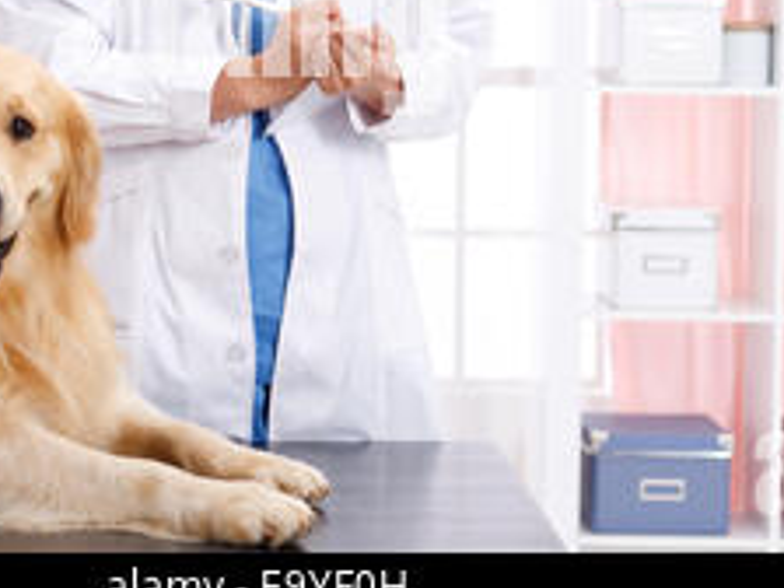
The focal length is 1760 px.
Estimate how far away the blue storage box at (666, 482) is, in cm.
408.6
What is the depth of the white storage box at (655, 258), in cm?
413.3
